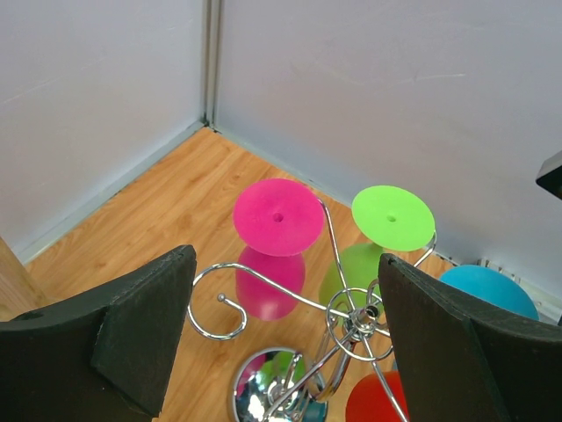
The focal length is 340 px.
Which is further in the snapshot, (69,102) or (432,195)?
(432,195)

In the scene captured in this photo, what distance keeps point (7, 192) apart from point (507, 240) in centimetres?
88.5

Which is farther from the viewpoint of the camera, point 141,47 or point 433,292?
point 141,47

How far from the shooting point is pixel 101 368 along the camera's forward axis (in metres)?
0.077

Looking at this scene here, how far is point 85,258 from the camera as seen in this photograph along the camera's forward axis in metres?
0.573

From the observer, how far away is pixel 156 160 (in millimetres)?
738

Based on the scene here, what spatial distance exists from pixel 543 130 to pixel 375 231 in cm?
43.4

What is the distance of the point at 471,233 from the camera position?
0.724 m

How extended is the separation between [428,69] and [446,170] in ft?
0.648

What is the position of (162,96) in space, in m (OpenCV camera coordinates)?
(-0.252, -0.239, 0.692)

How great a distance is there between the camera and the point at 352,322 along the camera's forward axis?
254 mm

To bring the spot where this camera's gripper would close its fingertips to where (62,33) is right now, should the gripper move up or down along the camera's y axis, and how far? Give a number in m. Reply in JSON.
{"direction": "up", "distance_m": 0.258}

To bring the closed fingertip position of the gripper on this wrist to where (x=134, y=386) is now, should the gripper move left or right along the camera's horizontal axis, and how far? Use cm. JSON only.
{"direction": "left", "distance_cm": 4.1}

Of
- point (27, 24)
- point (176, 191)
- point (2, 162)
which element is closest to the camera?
point (27, 24)

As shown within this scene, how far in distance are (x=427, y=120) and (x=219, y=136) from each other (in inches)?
18.18

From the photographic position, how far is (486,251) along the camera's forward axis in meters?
0.735

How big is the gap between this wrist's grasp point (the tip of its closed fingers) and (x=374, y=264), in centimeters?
19.7

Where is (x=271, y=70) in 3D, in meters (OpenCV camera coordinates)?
(-0.030, -0.297, 0.711)

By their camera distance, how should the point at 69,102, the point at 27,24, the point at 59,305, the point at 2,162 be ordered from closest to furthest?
1. the point at 59,305
2. the point at 27,24
3. the point at 2,162
4. the point at 69,102

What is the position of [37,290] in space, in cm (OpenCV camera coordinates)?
(-29.7, 9.1, 40.3)

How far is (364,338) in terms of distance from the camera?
249mm

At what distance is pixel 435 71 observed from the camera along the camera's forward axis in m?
0.559

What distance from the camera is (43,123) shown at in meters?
0.491

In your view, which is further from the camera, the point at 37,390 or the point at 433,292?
the point at 433,292

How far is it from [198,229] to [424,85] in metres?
0.479

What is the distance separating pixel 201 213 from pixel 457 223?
533mm

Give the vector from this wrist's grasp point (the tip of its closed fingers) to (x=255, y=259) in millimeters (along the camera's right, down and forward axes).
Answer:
(-29, 25, 177)
